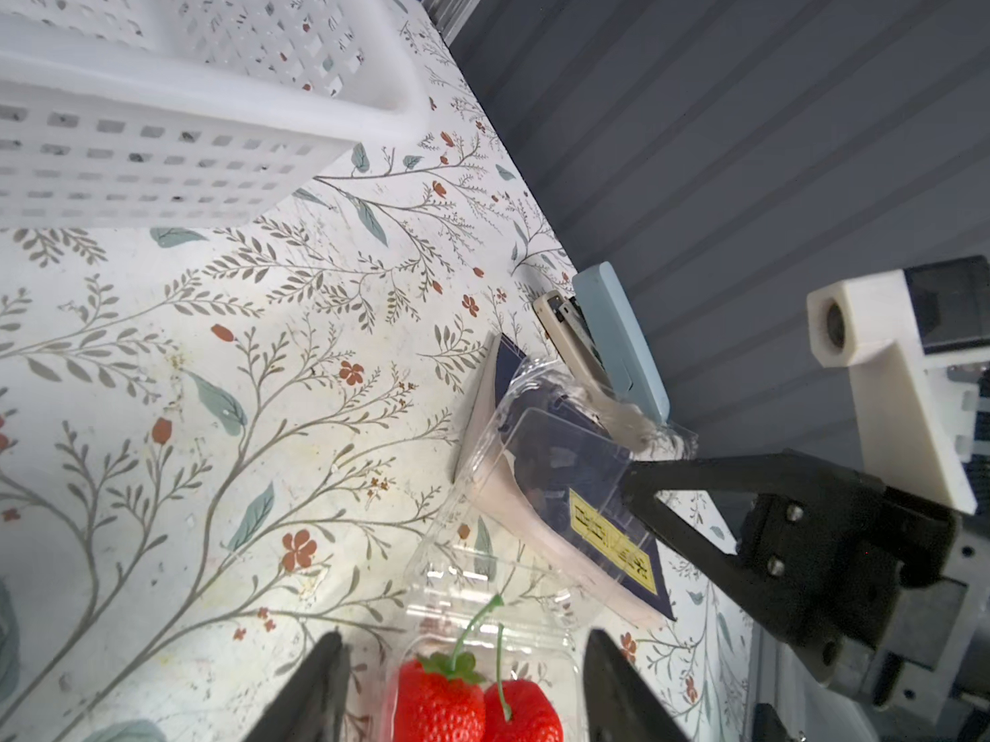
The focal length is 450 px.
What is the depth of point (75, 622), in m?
0.137
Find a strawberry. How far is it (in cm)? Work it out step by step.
Pixel: (442, 700)
Opposite edges: (399, 683), (483, 694)
Size in pixels = sqrt((483 - 399)^2 + (694 - 683)^2) = 85 px
Real size ≈ 3.5 cm
Distance = focal length * real size / size in pixels = 450 * 3.5 / 85 = 18.5 cm
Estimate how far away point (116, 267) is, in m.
0.184
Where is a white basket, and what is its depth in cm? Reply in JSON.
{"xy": [7, 109], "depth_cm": 11.3}
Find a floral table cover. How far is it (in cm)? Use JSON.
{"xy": [145, 428], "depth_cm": 16.9}
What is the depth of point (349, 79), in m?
0.191
